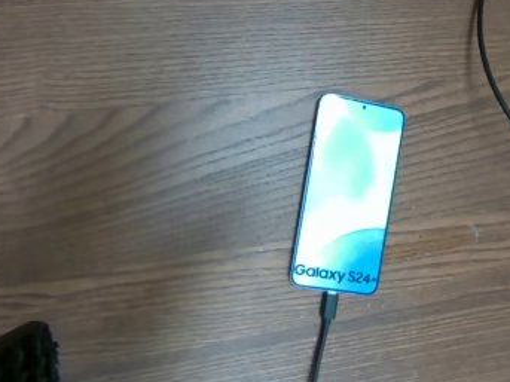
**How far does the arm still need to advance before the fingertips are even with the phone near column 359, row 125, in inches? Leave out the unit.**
12.0

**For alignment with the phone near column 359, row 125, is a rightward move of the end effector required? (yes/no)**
yes

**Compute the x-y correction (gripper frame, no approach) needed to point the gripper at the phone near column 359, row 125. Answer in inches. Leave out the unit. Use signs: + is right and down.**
[2.3, 2.5]

